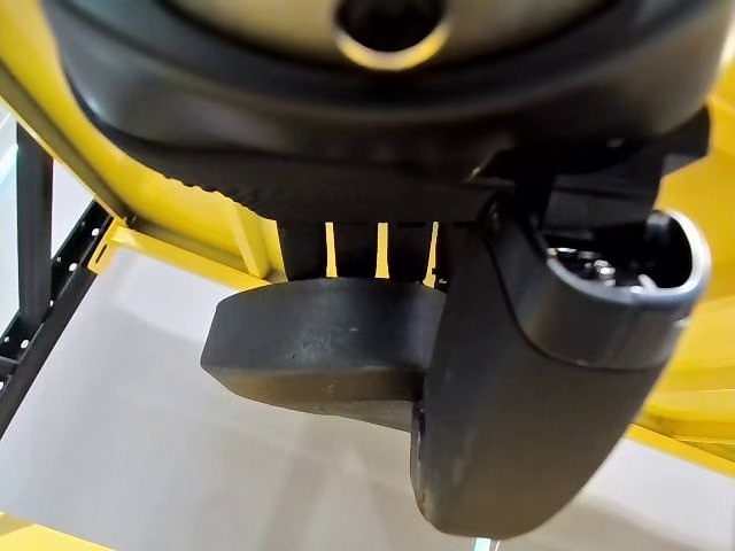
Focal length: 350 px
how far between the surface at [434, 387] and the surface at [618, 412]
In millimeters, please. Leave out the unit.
37
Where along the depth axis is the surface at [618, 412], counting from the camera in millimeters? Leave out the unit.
65
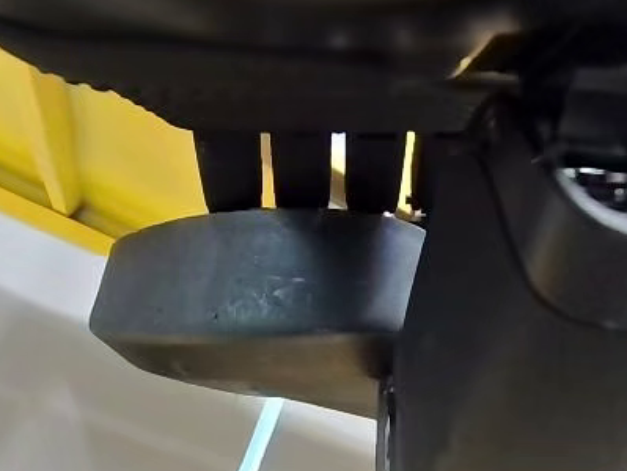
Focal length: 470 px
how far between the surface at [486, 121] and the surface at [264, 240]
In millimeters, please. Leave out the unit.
62
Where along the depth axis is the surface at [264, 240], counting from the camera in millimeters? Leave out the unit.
111
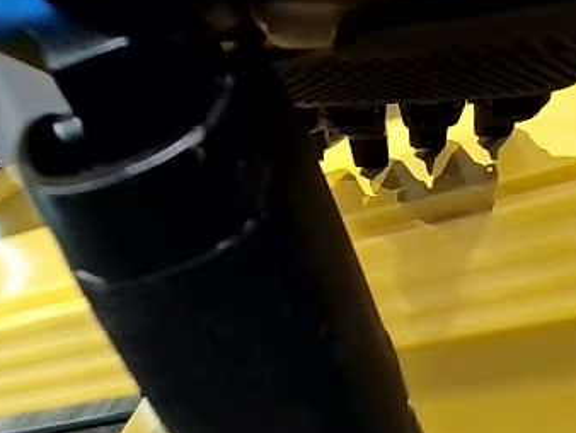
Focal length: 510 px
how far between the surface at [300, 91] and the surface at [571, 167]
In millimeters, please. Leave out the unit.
83
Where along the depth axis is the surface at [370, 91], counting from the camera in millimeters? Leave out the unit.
78
